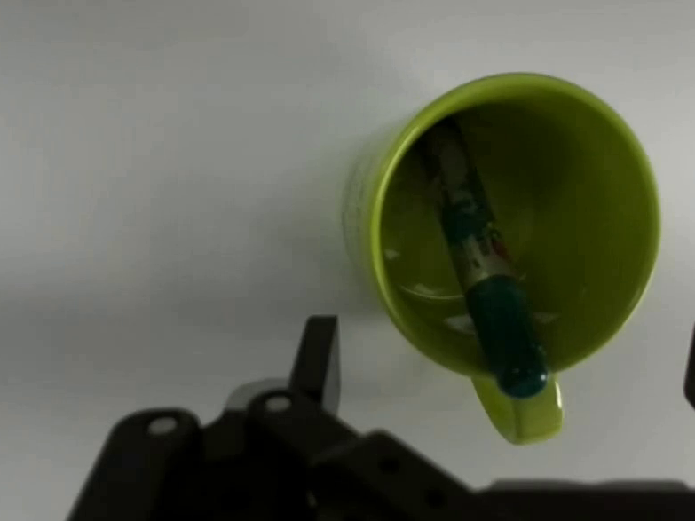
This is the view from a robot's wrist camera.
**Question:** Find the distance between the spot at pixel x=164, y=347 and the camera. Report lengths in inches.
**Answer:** Looks like 10.7 in.

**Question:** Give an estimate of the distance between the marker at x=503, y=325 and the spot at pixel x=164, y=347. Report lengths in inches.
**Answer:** That's roughly 5.9 in.

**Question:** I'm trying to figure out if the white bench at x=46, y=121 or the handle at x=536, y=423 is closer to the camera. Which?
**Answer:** Should be the handle.

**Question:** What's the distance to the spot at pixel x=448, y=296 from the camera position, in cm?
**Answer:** That's 26.2 cm.

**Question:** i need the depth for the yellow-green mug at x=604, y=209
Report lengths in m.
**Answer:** Estimated at 0.208 m.

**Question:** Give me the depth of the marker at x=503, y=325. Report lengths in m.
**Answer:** Its depth is about 0.182 m.

